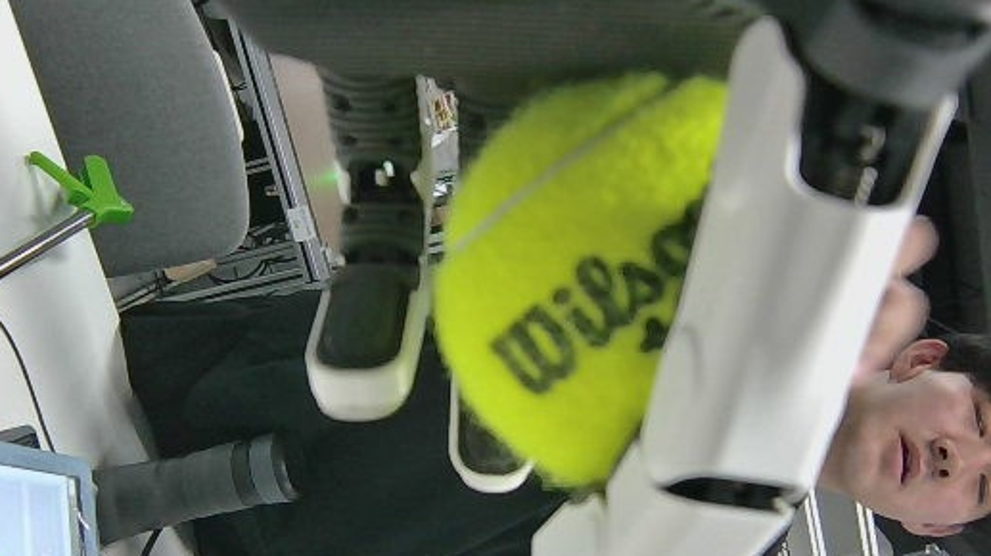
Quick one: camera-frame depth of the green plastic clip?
The camera is 100.1 cm from the green plastic clip.

